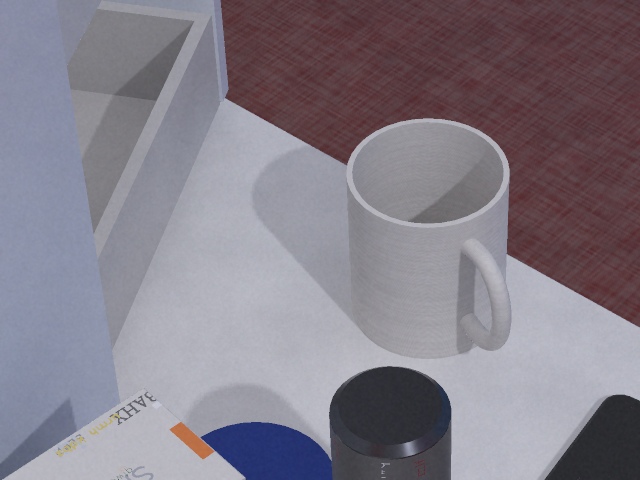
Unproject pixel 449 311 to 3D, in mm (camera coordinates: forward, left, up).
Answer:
(1055, -67, -37)

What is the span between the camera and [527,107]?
2.53m

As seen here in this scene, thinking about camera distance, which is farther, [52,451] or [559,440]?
[559,440]

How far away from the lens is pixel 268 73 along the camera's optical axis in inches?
102.12

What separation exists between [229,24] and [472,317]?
5.424 feet

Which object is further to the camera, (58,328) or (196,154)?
(196,154)

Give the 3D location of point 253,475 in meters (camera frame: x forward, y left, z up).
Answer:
(1.021, 0.033, -0.118)

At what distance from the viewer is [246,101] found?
8.384ft

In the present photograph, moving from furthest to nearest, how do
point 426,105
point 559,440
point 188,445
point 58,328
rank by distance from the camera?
point 426,105 > point 559,440 > point 58,328 > point 188,445

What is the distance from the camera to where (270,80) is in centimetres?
258.4

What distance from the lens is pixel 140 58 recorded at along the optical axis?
3.929ft

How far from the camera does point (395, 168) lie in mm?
1088

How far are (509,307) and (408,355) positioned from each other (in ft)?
0.27

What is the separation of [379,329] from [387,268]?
4.9 centimetres

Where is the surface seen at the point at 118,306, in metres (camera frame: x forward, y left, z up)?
(1.075, 0.107, -0.035)

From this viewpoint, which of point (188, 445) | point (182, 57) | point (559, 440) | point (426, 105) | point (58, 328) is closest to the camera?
point (188, 445)

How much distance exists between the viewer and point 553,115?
8.247 feet

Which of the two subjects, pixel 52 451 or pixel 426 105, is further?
pixel 426 105

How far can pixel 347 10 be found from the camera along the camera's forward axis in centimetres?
268.2

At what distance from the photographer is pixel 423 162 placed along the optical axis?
3.575 feet

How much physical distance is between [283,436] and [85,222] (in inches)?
6.83

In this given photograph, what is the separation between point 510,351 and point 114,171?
25.8 centimetres

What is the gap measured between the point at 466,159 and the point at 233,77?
60.31 inches
